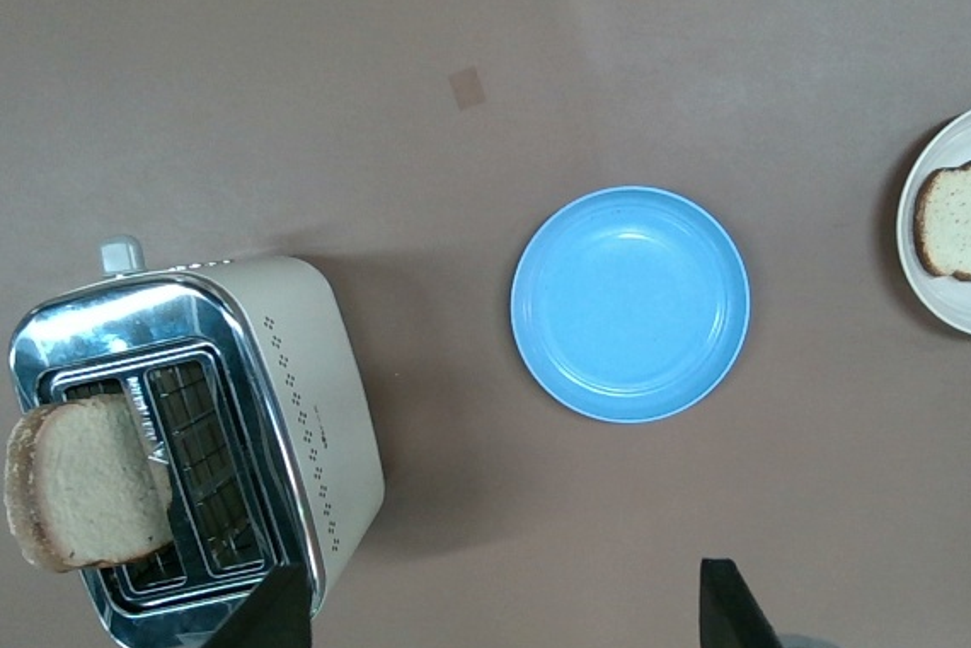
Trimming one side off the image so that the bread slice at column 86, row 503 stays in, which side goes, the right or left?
right
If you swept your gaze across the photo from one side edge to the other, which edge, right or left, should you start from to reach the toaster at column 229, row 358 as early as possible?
left
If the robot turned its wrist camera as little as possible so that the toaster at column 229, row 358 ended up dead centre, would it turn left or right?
left
